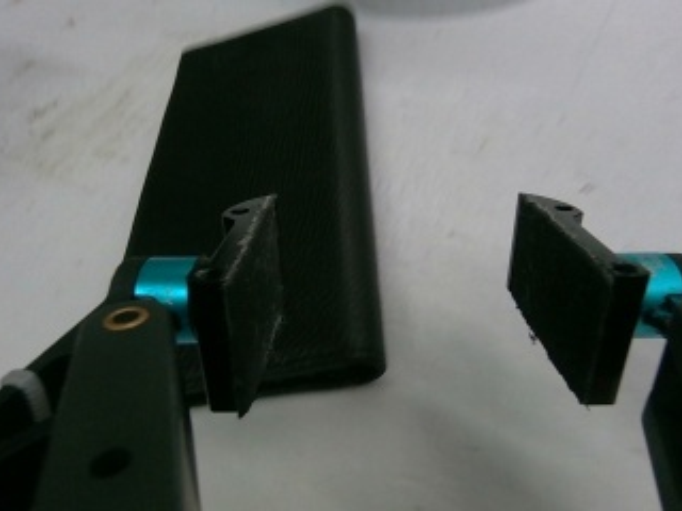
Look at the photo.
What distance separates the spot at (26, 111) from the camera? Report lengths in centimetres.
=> 29.8 centimetres
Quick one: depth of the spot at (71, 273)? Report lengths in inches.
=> 7.9 inches
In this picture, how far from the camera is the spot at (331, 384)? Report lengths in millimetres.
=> 135 millimetres
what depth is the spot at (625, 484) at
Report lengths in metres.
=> 0.105 metres
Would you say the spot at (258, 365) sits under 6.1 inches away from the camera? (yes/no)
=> yes
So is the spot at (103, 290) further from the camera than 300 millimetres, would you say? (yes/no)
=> no
